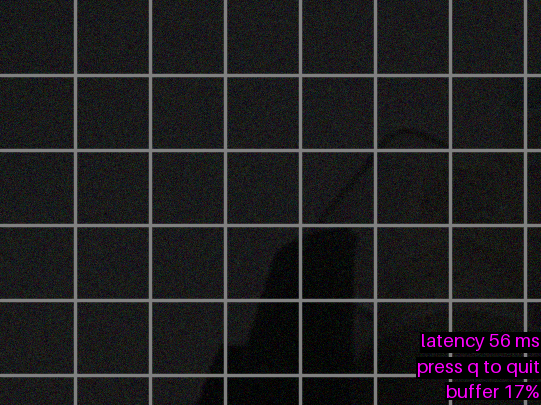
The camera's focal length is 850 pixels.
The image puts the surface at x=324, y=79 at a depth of 42 cm.
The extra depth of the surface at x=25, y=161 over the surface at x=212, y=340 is 8 cm.
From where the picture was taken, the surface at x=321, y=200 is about 38 cm away.
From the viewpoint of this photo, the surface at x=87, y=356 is 35 cm away.
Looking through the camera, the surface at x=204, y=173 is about 40 cm away.
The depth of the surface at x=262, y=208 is 38 cm.
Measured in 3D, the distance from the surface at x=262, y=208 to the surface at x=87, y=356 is 10 cm.
